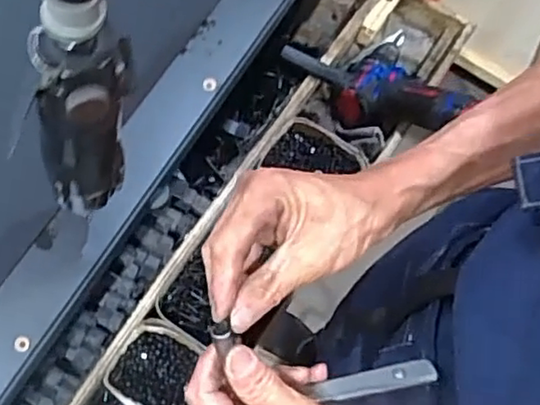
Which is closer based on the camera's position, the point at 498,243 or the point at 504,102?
the point at 498,243

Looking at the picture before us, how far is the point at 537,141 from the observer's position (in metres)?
0.45

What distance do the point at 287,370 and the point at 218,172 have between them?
0.52m

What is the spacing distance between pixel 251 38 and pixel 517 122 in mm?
215

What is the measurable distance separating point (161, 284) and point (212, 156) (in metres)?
0.25

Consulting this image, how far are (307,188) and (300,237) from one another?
0.03 meters

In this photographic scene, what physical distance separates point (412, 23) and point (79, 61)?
853mm

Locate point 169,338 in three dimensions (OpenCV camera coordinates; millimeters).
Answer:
(-121, 161, 739)

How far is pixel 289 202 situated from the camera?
15.72 inches

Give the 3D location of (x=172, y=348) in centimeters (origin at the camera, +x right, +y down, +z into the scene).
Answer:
(-11.7, 17.3, 74.1)

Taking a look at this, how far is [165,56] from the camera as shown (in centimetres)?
92.6

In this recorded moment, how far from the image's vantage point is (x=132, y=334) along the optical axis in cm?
71.6

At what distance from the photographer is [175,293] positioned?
2.574 feet

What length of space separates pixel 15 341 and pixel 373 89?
0.62 metres

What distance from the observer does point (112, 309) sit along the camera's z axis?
0.71 m

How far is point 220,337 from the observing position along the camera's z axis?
0.40m

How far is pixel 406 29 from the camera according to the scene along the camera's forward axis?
1.05 metres

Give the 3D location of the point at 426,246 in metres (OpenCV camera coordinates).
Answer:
(0.123, 0.038, 0.573)

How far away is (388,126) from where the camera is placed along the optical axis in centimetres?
95.1
